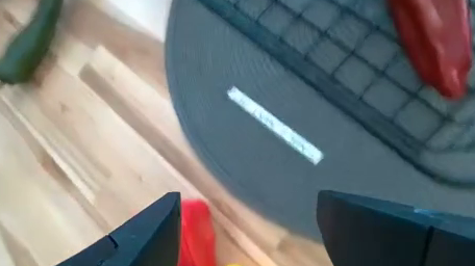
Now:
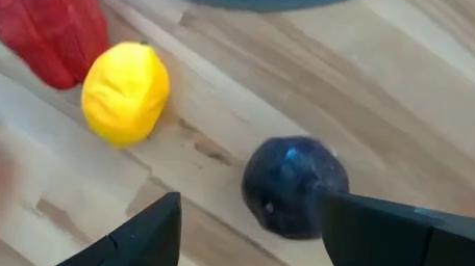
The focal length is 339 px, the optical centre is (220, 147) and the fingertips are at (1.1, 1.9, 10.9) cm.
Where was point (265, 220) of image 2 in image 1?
out of view
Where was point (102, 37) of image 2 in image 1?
[211, 255]
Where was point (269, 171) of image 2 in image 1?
out of view
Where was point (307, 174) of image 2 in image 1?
out of view
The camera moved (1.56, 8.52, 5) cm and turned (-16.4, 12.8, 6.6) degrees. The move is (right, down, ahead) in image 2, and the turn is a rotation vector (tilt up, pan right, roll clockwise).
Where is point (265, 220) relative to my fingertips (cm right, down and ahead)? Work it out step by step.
In image 1: out of view, so can't triangulate
Depth by eye ≈ 20.1 cm
Right of the camera = (x - centre x) · depth / focal length = (265 - 220) · 20.1 / 339 = 2.7 cm
Down from the camera = (y - centre y) · depth / focal length = (220 - 147) · 20.1 / 339 = 4.3 cm
Offset = (right, down, depth) - fingertips = (2.7, 4.3, 20.1) - (1.1, 1.9, 10.9) = (1.6, 2.4, 9.2) cm
Between the fingers? no
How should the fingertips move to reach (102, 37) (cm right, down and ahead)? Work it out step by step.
In image 1: (211, 255)
Lens distortion: small
Corrected for the turn = (211, 255) rotated by (16.4, -12.8, -6.6) degrees = (142, 161)
Shift in y = 161 - 37 = 124 px
Pixels from centre = 161 - 147 = 14 px
Depth = (focal length · move down - pixels from centre · move ahead) / shift = (339 · 8.52 - 14 · 5) / 124 = (2888.28 - 70) / 124 = 2818.28 / 124 = 22.7 cm
Right of the camera = (x - centre x) · depth / focal length = (102 - 220) · 22.7 / 339 = -7.9 cm
Down from the camera = (y - centre y) · depth / focal length = (37 - 147) · 22.7 / 339 = -7.4 cm
Offset = (right, down, depth) - fingertips = (-7.9, -7.4, 22.7) - (1.1, 1.9, 10.9) = (-9.0, -9.3, 11.8) cm
Between the fingers? no
